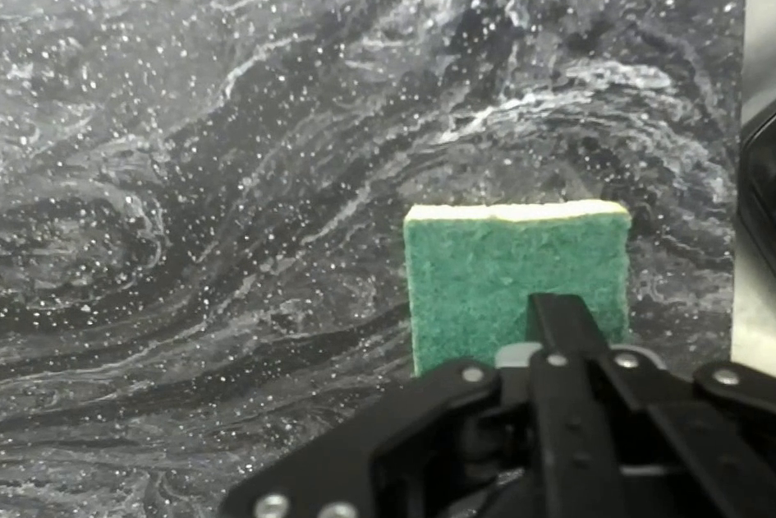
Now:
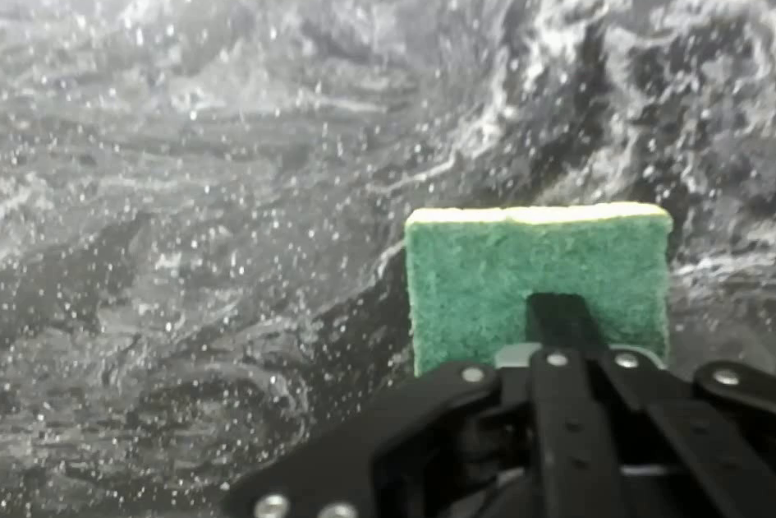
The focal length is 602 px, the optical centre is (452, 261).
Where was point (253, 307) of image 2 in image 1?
[106, 123]
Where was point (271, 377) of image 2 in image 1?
[126, 198]
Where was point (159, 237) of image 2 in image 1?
[10, 44]
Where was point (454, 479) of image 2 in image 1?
on the gripper
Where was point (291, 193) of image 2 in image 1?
[139, 3]
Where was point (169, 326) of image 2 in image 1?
[24, 140]
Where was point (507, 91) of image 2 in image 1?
out of view
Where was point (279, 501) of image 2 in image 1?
on the gripper
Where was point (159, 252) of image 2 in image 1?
[11, 60]
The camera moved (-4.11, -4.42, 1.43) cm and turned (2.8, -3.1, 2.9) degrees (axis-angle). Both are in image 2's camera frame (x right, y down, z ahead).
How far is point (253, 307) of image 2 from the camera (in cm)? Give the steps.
Same point in image 1: (106, 123)
Lens distortion: small
Without the rotation = (106, 123) rotated by (-2.8, 3.1, -2.9) degrees = (145, 173)
Parallax in y = 173 − 307 = -134 px
Pixels from centre = 173 − 261 = -88 px
Depth = (focal length × move down − pixels from centre × move ahead) / parallax = (602 × (-4.42) − (-88) × 1.43) / (-134) = (-2660.84 − (-125.84)) / (-134) = -2535 / (-134) = 18.9 cm
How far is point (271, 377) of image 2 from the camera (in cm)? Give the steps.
Same point in image 1: (126, 198)
Lens distortion: small
Without the rotation = (126, 198) rotated by (-2.8, 3.1, -2.9) degrees = (166, 244)
Parallax in y = 244 − 377 = -133 px
Pixels from centre = 244 − 261 = -17 px
Depth = (focal length × move down − pixels from centre × move ahead) / parallax = (602 × (-4.42) − (-17) × 1.43) / (-133) = (-2660.84 − (-24.31)) / (-133) = -2636.53 / (-133) = 19.8 cm
